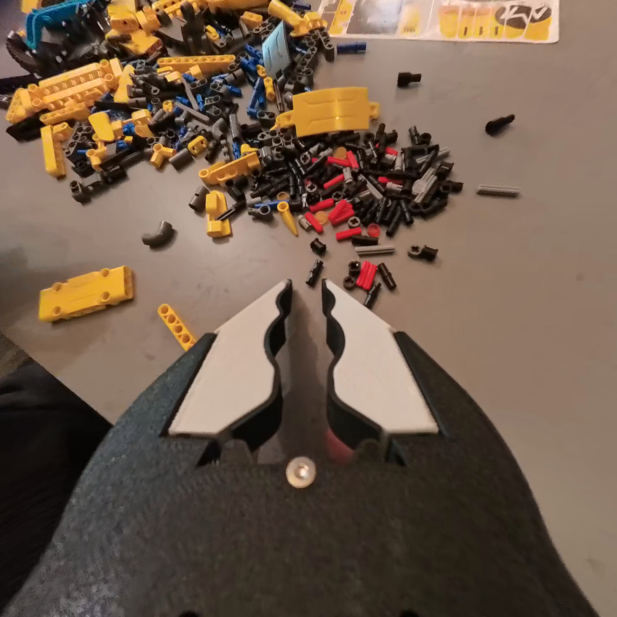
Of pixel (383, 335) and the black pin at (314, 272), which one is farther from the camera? The black pin at (314, 272) is the more distant one.
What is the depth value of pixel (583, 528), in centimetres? 11.0 centimetres.
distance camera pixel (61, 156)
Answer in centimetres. Roughly 21.1 centimetres from the viewpoint.
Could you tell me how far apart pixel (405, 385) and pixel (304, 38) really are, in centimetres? Straight line: 28.4 centimetres.
